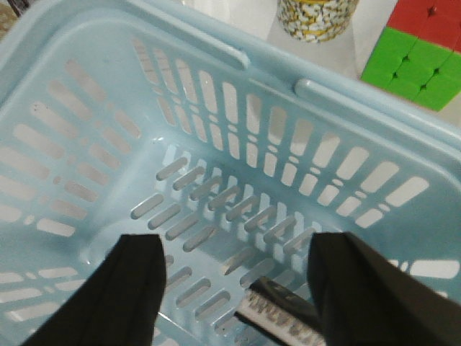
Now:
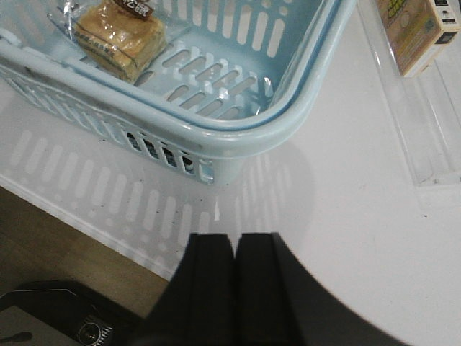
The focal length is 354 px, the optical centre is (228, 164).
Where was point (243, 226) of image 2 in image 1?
out of view
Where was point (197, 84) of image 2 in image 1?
[265, 248]
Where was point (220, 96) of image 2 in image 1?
[293, 265]
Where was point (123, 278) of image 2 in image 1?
hidden
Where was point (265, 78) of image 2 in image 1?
hidden
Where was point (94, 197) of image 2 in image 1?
out of view
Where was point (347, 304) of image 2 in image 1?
out of view
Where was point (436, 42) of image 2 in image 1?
out of view
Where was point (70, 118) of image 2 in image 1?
hidden
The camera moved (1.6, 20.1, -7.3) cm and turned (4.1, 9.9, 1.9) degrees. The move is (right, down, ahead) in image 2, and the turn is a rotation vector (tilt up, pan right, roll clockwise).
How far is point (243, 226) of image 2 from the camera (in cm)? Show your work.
Same point in image 1: out of view, so can't triangulate
Estimated depth ≈ 36.7 cm
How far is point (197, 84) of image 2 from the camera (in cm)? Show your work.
Same point in image 1: (265, 248)
Lens distortion: small
Without the rotation = (265, 248) rotated by (-4.1, -9.9, -1.9) degrees = (207, 275)
Shift in y = 275 − 84 = 191 px
Pixels from centre = 275 − 164 = 111 px
Depth = (focal length × move down − pixels from centre × move ahead) ÷ shift = (354 × 20.1 − 111 × (-7.3)) ÷ 191 = (7115.4 − (-810.3)) ÷ 191 = 7925.7 ÷ 191 = 41.5 cm
